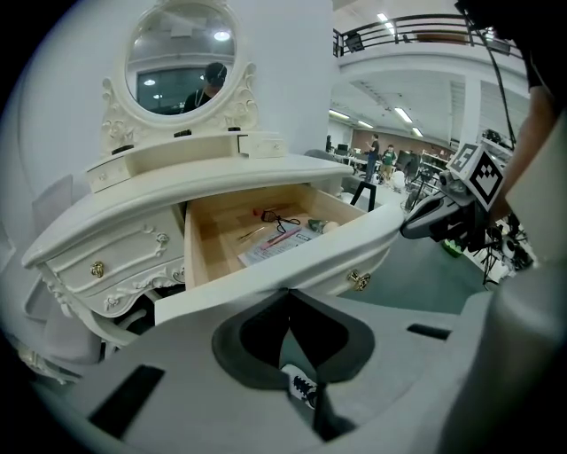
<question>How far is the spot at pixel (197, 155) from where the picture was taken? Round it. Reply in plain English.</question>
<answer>It's roughly 41 centimetres from the lens.</answer>
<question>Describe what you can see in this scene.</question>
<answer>A cream-white dressing table with carved decoration and an oval mirror stands near a wall, with one drawer pulled open to show glasses, papers and other small items. Dark gripper fingers are in the foreground, and another gripper with a black-and-white marker is on the right. Behind them is a large, bright room with people and an upper level with a railing.</answer>
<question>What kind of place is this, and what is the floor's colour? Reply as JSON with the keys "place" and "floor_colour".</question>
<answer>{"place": "large indoor workspace", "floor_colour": "grey-green"}</answer>
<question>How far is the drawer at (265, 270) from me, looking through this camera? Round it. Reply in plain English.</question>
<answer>Close to 12 centimetres.</answer>
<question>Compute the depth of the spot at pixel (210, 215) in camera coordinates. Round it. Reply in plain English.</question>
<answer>Approximately 32 centimetres.</answer>
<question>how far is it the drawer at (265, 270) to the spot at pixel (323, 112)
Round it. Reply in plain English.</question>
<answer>Somewhere around 97 centimetres.</answer>
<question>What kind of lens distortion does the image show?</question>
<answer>Wide-angle fisheye distortion</answer>
